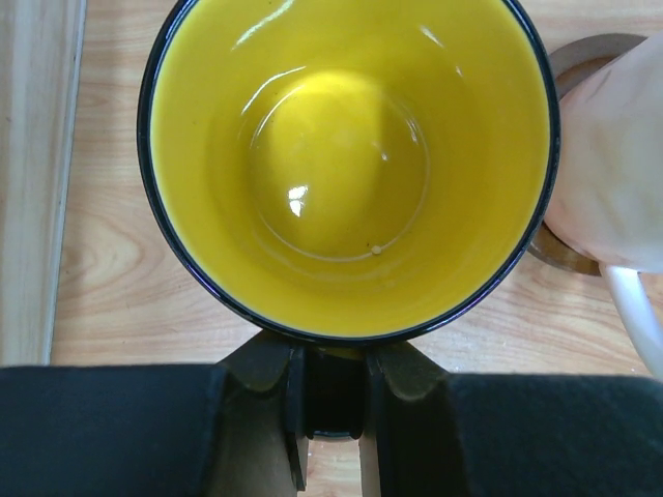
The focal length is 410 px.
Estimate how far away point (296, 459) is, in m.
0.08
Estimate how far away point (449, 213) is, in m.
0.12
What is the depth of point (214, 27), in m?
0.09
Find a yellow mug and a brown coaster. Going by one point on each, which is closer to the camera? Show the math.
Yellow mug: pixel (348, 155), depth ≈ 13.3 cm
Brown coaster: pixel (578, 59), depth ≈ 17.9 cm
Compare the depths: 13.3 < 17.9
Closer to the camera: yellow mug
